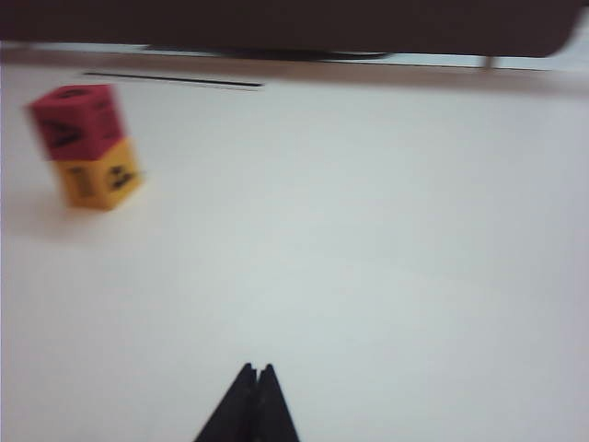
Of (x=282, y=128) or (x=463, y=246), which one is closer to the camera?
(x=463, y=246)

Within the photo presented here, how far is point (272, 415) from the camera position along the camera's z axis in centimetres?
8.0

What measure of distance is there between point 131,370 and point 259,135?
0.325 meters

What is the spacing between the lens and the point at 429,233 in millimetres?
334

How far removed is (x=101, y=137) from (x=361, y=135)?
0.274 meters

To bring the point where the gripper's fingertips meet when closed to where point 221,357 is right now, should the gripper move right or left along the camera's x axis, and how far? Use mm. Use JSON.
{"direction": "left", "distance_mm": 38}

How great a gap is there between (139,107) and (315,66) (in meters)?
0.299

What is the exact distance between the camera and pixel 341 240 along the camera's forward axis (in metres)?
0.334

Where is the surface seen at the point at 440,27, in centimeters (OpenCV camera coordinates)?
(20.8, -28.5, 62.4)

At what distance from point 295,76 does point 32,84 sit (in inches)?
18.82

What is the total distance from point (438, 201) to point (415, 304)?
0.418ft

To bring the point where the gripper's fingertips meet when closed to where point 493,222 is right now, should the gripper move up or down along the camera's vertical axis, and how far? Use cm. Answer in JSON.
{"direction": "up", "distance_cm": 3.5}

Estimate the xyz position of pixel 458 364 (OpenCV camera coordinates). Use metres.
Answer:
(0.090, 0.082, 0.238)

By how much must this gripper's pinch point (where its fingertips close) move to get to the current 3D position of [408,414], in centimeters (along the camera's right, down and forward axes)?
(6.4, 6.3, 12.0)

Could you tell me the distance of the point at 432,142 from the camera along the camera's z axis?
46.2 cm

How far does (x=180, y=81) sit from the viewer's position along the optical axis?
707 mm

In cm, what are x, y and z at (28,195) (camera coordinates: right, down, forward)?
(-27.5, -2.4, 42.7)

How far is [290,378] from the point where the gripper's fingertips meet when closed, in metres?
0.151

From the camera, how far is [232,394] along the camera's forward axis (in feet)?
0.282

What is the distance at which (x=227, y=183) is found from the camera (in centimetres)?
41.9

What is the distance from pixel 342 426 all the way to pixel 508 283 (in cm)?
15.3

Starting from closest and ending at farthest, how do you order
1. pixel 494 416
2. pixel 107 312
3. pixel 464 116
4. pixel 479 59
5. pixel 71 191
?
pixel 494 416, pixel 107 312, pixel 71 191, pixel 464 116, pixel 479 59

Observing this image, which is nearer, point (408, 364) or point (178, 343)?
point (408, 364)

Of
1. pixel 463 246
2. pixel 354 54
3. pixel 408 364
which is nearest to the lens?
pixel 408 364

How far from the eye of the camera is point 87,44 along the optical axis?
3.141 ft

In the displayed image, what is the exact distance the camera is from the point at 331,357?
9.69 inches

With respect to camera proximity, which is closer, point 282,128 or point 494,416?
point 494,416
